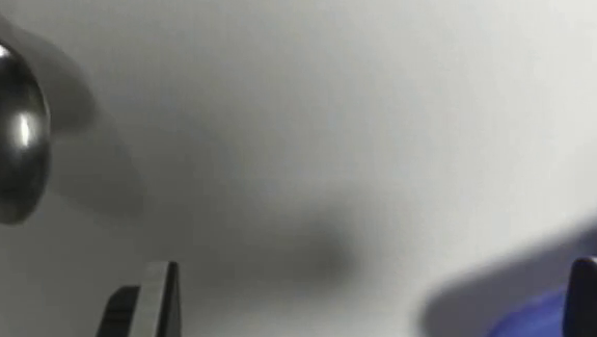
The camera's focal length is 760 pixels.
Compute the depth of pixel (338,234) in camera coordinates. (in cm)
Seen from the camera, pixel (338,234) lies at a depth of 28.5 centimetres.
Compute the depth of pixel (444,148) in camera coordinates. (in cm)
Seen from the camera, pixel (444,148) lies at a depth of 27.5 centimetres.
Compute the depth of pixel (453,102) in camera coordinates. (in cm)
Seen from the camera, pixel (453,102) lies at a depth of 26.9 centimetres.
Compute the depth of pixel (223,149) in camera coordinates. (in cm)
Seen from the camera, pixel (223,149) lies at a depth of 27.0 centimetres.
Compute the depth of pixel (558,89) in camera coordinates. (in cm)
Seen from the camera, pixel (558,89) lies at a depth of 27.0 centimetres.
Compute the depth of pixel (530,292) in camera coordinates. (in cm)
Seen from the camera, pixel (530,292) lies at a depth of 29.8 centimetres.
